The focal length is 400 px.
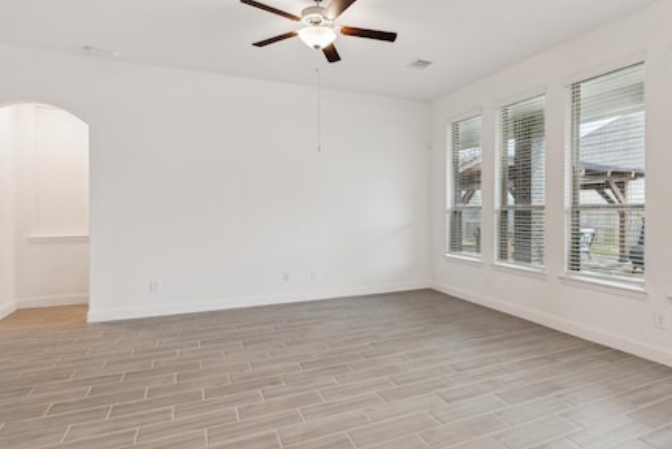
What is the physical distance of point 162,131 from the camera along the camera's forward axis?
5.13m

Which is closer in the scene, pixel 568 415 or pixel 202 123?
pixel 568 415

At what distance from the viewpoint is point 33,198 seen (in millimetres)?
5780

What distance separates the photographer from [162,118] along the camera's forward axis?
5.12 meters

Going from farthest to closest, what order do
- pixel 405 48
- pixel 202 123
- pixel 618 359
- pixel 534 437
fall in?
pixel 202 123
pixel 405 48
pixel 618 359
pixel 534 437

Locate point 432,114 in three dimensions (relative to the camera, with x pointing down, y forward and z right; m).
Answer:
(-1.84, 6.47, 1.62)

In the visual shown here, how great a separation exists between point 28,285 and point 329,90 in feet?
15.9

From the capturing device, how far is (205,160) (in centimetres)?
532

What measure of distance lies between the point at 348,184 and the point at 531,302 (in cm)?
299

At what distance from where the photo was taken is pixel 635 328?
3.41m

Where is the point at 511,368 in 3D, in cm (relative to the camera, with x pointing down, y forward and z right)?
(117, 321, 144)

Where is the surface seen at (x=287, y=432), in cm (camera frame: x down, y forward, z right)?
(121, 243, -27)

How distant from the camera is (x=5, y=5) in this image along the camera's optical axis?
3653mm

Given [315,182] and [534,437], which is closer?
[534,437]

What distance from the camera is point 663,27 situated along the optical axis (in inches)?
123

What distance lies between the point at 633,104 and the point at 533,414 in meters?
2.90

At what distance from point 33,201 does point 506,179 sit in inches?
250

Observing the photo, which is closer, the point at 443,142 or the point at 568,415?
the point at 568,415

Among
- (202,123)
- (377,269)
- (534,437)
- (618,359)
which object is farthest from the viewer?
(377,269)

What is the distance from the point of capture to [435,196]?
6.45 meters

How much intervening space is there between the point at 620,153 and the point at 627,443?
2609mm

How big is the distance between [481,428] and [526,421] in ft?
1.00

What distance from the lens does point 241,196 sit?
5511 mm
